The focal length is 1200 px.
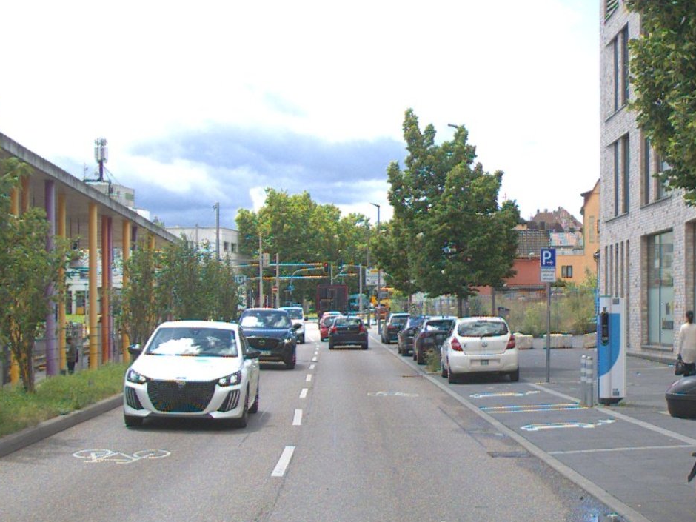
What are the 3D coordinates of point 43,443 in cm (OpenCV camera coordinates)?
(-366, 212, 1478)

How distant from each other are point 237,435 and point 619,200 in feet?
86.4

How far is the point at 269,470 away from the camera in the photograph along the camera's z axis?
12607 millimetres

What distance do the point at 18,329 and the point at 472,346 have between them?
11671 mm

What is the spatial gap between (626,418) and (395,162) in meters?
16.8

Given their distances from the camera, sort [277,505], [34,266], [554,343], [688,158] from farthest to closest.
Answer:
[554,343] > [34,266] > [277,505] > [688,158]

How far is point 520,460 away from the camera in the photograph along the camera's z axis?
44.5 feet

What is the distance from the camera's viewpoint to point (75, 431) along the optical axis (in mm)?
16380

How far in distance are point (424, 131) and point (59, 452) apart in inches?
869

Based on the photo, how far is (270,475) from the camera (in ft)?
40.0

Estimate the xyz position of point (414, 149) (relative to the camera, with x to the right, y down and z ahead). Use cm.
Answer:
(190, -303, 3435)

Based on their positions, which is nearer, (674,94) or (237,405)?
(674,94)

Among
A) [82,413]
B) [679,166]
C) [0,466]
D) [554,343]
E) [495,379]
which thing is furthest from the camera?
[554,343]

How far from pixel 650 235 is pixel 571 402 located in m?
16.4

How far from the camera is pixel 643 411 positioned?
1869cm

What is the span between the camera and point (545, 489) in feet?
36.7

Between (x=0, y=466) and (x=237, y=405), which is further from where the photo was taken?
(x=237, y=405)

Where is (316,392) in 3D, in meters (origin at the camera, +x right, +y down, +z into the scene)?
(-0.65, 2.64, 25.13)

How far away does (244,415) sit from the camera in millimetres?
17233

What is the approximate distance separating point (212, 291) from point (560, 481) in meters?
34.0

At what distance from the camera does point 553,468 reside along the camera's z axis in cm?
1258

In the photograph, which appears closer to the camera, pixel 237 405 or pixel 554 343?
pixel 237 405

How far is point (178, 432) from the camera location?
16368mm
